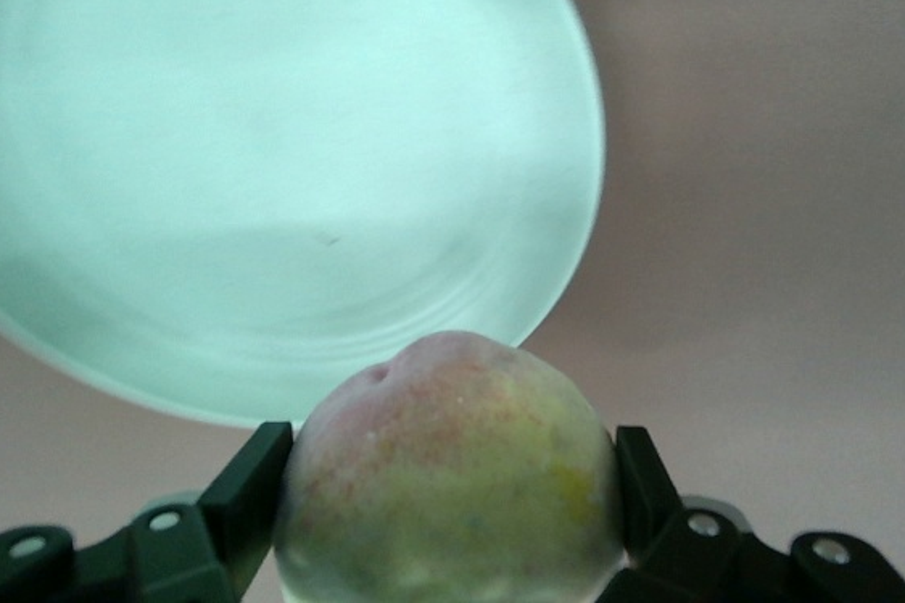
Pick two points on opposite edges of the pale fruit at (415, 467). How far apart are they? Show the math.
True span ≈ 7.1 cm
Edge pixels: (287, 467), (614, 467)
Apparent span = 614 - 287 = 327 px
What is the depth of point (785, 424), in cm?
29.5
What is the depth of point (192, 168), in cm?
21.9
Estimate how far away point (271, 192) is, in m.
0.23
